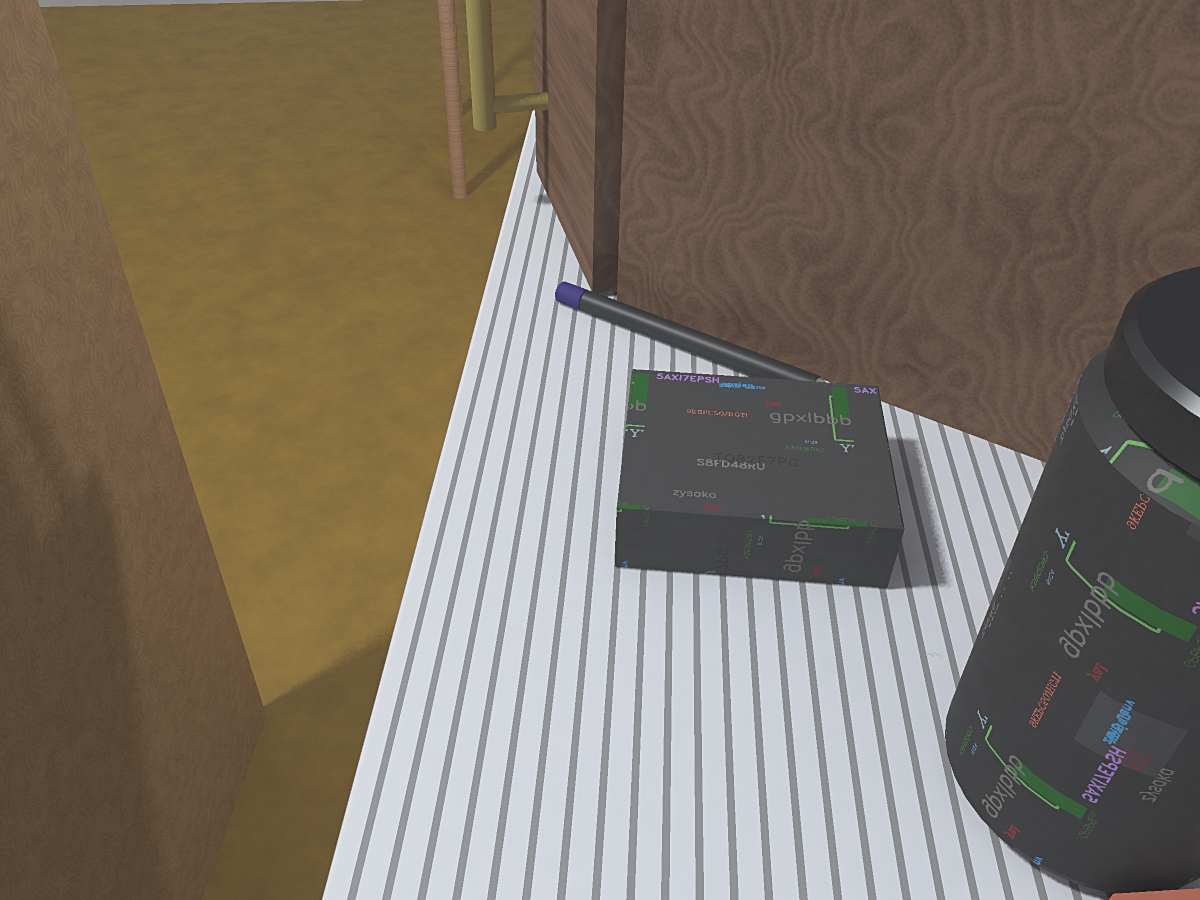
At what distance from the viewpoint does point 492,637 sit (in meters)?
0.320

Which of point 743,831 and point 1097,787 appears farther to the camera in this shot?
point 743,831

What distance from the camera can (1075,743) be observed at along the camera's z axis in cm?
23.4

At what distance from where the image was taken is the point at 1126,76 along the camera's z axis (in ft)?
0.992

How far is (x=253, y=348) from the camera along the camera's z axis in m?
1.687

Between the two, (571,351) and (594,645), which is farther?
(571,351)

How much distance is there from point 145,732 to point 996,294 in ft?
2.545

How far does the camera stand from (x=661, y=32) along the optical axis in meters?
0.377

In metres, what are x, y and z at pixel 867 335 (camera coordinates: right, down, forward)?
(0.102, -0.044, 0.399)

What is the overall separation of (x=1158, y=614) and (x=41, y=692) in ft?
2.342

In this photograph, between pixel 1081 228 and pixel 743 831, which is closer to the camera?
pixel 743 831

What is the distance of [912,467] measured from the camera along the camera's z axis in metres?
0.383

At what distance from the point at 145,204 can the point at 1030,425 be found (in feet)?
6.595

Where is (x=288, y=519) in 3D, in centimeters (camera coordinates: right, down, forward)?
(-41.4, 9.2, 139.6)

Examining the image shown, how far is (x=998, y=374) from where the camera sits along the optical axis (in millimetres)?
378

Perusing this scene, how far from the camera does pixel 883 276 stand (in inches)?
15.02

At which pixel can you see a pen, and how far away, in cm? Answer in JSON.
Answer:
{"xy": [679, 335], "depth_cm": 43.0}

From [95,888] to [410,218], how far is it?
4.742ft
